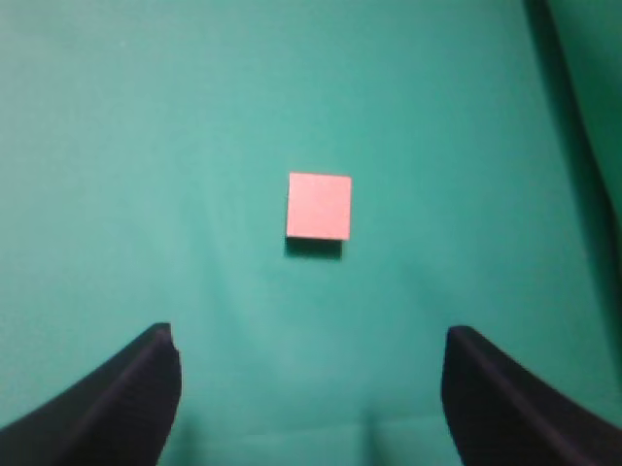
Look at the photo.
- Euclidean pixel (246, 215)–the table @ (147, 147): 6.6 cm
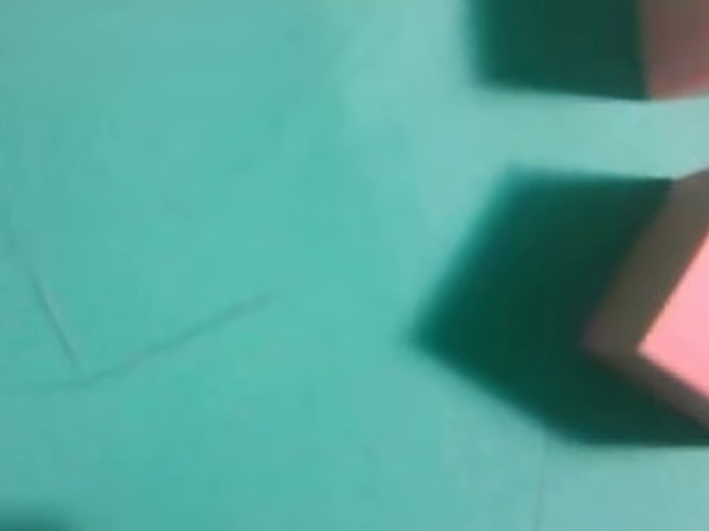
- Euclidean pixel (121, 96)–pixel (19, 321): 3.8 cm
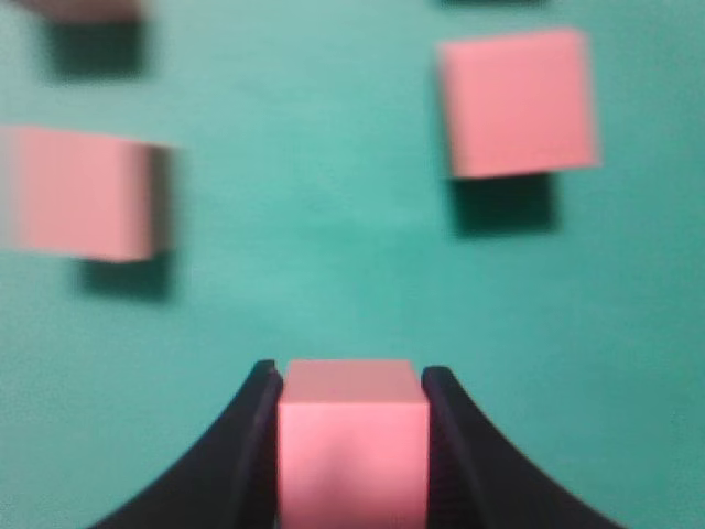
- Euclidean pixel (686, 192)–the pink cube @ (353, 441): 12.0 cm
